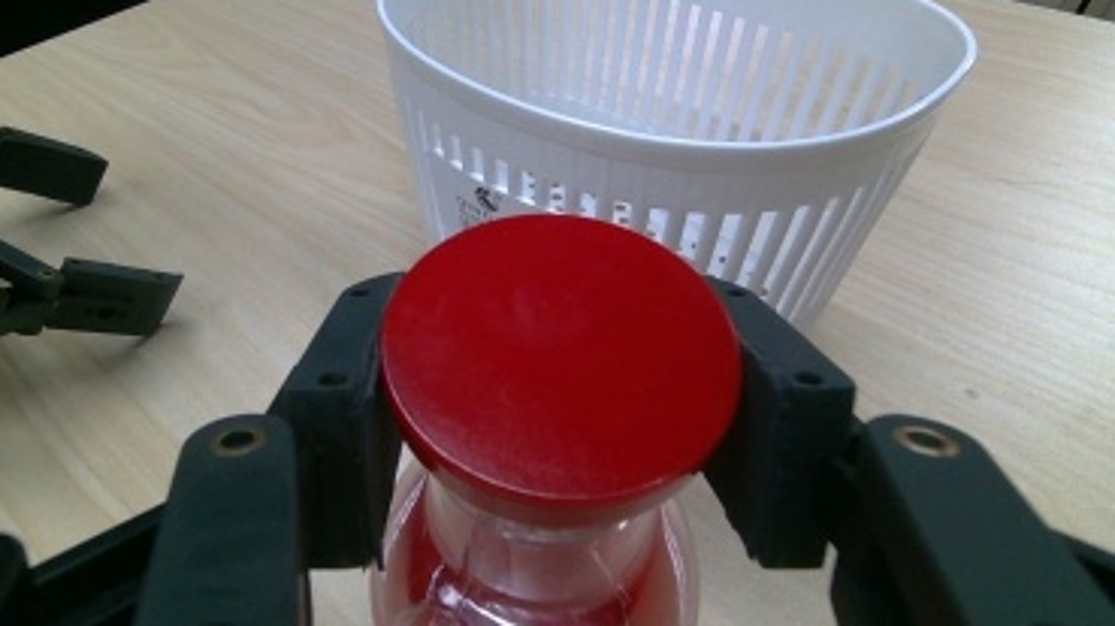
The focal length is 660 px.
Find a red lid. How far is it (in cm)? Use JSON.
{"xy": [560, 349], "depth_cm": 7.3}
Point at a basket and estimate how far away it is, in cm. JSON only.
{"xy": [681, 83], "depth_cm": 23.8}
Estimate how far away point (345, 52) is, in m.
0.381
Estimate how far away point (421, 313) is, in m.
0.076
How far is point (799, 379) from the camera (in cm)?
7.2
